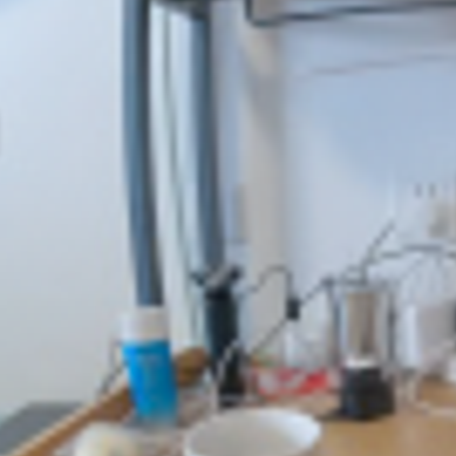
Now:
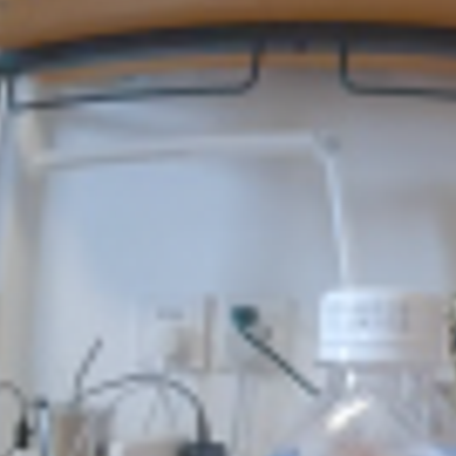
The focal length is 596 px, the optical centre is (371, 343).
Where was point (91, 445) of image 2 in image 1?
[385, 312]
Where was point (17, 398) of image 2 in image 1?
[286, 277]
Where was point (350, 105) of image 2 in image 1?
out of view
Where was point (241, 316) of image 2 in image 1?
out of view
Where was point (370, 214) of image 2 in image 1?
out of view
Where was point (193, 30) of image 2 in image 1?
out of view
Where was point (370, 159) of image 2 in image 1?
out of view
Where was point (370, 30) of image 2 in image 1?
out of view
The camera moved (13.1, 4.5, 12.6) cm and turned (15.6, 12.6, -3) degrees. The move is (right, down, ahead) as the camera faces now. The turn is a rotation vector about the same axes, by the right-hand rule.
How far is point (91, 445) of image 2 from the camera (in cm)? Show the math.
In image 1: (385, 312)
Lens distortion: too large to triangulate
Estimated depth ≈ 50.8 cm
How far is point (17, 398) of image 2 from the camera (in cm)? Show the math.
In image 1: (286, 277)
Lens distortion: too large to triangulate
Estimated depth ≈ 63.0 cm
